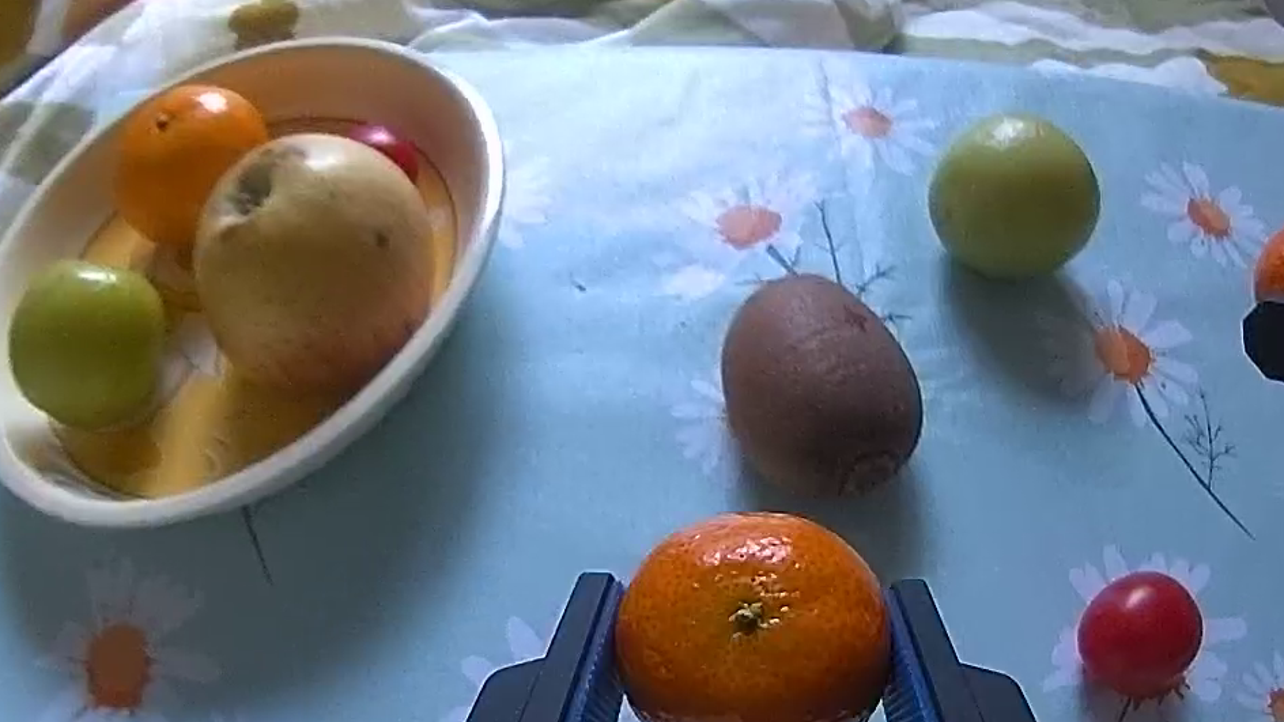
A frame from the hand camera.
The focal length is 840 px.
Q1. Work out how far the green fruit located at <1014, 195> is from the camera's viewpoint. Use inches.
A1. around 9.6 inches

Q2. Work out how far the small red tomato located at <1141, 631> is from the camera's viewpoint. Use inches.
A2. around 7.3 inches

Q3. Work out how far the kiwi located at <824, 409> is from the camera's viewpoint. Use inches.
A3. around 8.1 inches

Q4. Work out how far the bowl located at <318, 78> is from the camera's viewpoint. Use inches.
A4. around 10.9 inches

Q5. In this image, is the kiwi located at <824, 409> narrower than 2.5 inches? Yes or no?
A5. yes

